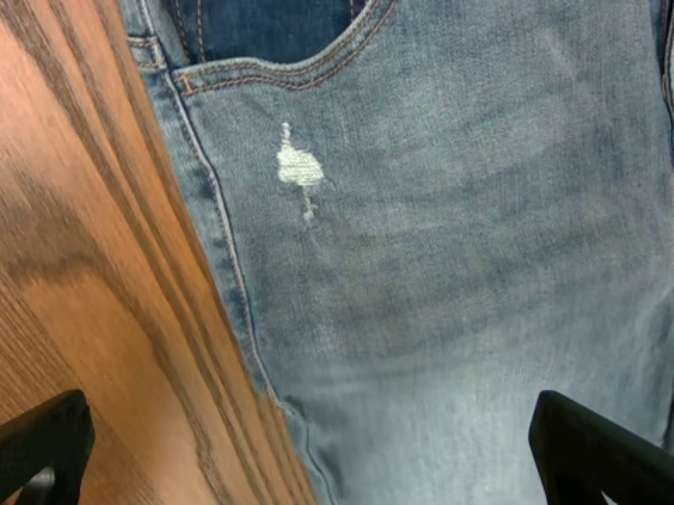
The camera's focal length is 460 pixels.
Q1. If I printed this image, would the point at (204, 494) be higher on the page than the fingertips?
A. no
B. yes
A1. A. no

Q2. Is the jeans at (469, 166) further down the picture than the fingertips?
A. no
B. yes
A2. A. no

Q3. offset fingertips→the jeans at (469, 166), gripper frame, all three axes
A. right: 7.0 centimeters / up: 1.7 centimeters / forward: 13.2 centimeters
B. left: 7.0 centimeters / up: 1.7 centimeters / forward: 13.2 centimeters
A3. A. right: 7.0 centimeters / up: 1.7 centimeters / forward: 13.2 centimeters

